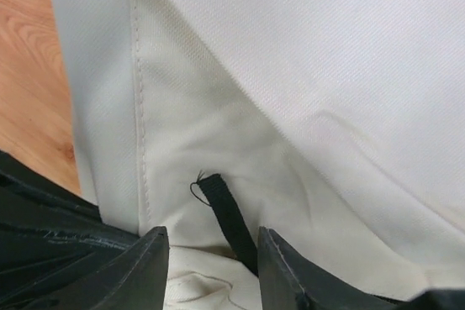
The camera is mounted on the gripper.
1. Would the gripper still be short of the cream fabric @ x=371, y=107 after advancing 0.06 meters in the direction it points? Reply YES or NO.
NO
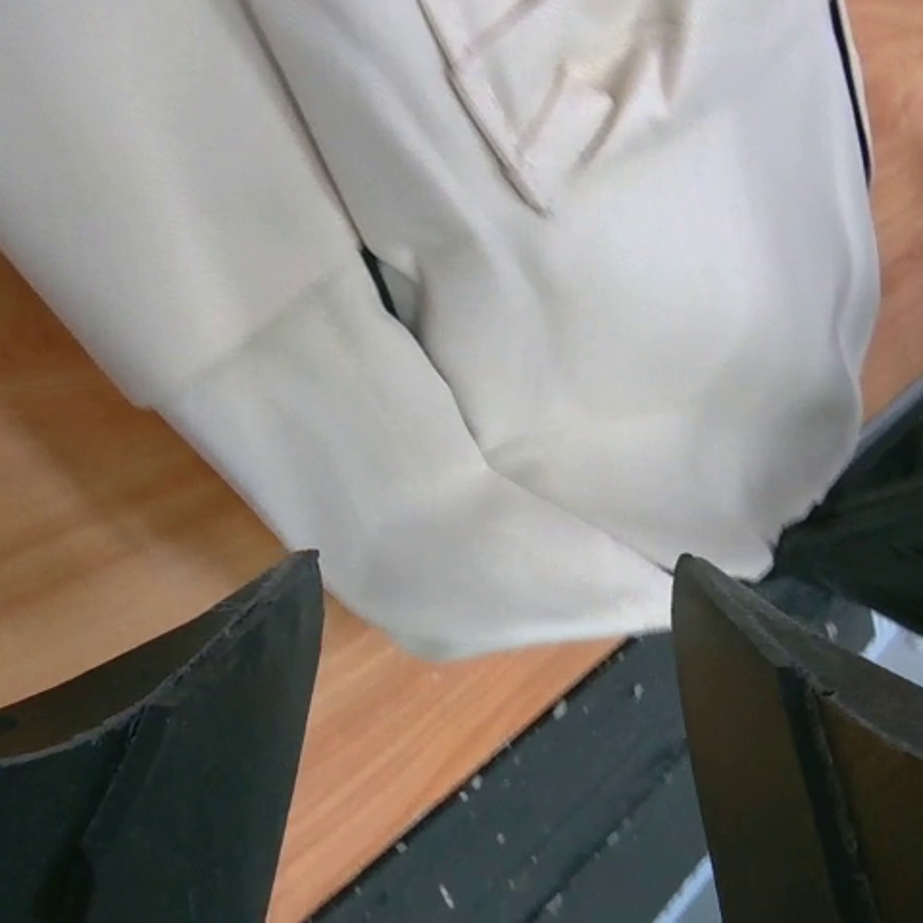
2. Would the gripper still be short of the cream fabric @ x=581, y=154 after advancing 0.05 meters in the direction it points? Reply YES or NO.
YES
